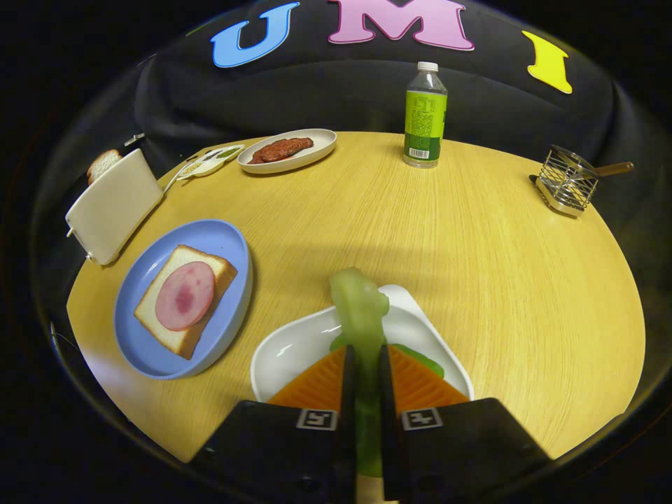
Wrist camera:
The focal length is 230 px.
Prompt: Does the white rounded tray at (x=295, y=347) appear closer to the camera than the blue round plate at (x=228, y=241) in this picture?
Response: Yes.

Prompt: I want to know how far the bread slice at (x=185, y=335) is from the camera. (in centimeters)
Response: 15.0 cm.

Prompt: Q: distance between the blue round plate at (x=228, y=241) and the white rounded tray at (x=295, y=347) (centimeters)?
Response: 15.4 cm.

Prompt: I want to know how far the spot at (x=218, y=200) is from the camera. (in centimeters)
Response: 34.4 cm.

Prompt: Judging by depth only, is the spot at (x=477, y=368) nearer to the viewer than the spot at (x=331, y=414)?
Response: No.

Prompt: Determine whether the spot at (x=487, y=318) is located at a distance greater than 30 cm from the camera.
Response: No.

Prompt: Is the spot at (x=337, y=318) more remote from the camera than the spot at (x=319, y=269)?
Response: No.

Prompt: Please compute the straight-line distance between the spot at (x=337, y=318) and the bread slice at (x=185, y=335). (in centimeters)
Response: 13.2 cm.

